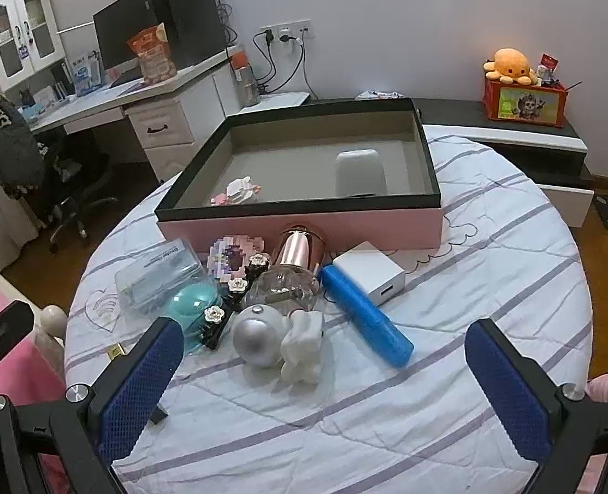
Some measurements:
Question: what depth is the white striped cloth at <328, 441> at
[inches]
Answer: 7.5 in.

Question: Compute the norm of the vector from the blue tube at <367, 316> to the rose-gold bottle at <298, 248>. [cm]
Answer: 8.2 cm.

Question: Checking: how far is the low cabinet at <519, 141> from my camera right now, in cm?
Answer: 94.7 cm.

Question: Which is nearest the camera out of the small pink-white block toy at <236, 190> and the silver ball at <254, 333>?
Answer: The silver ball.

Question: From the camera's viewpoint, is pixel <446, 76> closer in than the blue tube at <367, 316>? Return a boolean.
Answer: False

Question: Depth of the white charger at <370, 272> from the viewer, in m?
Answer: 0.265 m.

